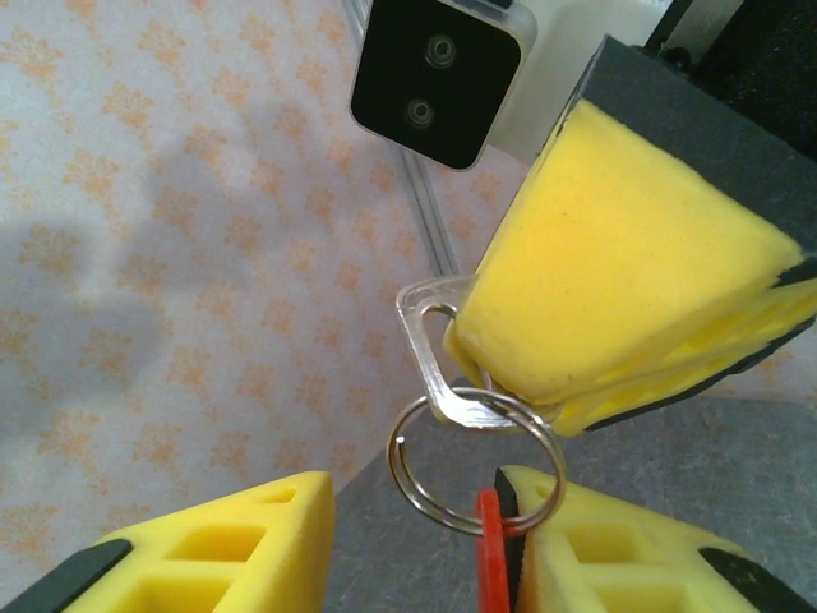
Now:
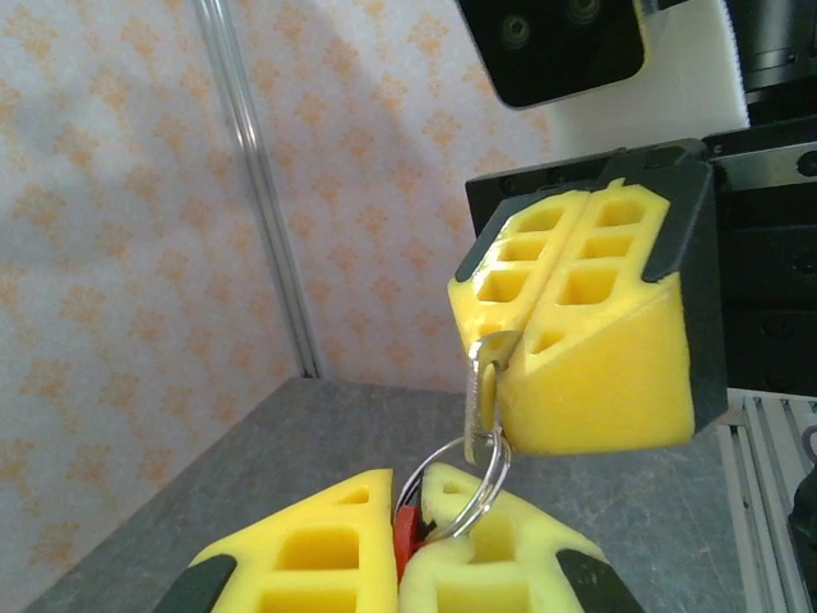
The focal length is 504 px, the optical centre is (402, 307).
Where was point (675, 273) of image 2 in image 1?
moved
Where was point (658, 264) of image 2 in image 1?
moved
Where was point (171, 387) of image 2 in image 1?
[353, 388]
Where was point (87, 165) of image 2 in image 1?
[276, 192]
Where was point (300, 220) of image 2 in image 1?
[460, 222]
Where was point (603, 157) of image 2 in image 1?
moved
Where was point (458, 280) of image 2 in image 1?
moved
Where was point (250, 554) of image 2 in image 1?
on the gripper
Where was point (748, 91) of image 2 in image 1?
out of view
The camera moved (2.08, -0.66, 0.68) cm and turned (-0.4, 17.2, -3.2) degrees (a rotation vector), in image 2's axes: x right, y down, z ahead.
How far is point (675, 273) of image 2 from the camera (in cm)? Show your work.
Same point in image 1: it moved, so can't triangulate
Depth by eye ≈ 8.8 cm
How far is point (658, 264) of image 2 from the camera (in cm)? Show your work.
Same point in image 1: it moved, so can't triangulate
Depth by eye ≈ 9.1 cm
